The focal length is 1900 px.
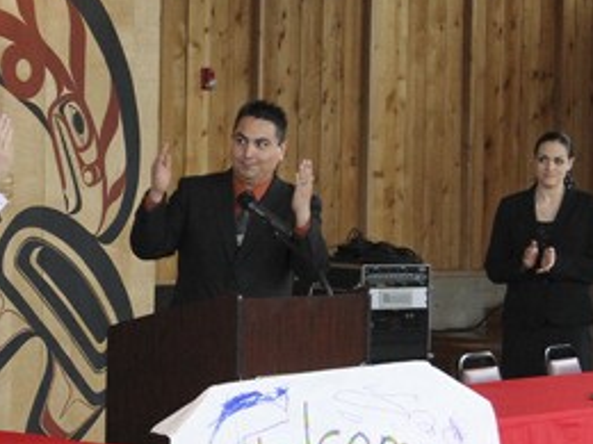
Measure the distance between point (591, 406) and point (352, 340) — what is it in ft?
3.25

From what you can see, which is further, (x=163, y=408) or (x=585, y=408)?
(x=585, y=408)

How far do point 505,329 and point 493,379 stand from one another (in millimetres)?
869

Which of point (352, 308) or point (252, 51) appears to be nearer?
point (352, 308)

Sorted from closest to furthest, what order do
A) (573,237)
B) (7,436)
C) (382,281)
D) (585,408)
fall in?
(7,436)
(585,408)
(573,237)
(382,281)

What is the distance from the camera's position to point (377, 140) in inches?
459

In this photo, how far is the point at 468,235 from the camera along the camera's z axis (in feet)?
40.1

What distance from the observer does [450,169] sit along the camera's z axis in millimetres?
12110

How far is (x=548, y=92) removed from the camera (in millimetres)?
12686

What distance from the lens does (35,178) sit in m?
7.07

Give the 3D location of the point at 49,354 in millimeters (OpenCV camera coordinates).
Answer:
(-934, 500, 7144)

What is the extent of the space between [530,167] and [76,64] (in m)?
5.92

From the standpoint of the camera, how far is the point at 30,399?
23.3 ft

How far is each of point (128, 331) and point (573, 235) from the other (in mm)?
2569

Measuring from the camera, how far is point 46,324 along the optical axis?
23.4 feet

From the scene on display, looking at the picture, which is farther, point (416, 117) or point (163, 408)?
point (416, 117)

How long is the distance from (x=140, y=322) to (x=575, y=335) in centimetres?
263

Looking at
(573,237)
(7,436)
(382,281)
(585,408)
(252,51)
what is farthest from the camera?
(252,51)

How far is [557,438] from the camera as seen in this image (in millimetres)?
5271

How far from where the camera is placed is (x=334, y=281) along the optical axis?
9.37 m

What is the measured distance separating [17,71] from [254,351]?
2.81 metres

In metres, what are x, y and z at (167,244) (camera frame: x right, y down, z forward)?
(-0.37, 0.07, 5.46)

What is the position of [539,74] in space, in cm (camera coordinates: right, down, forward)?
(159, -97, 1261)
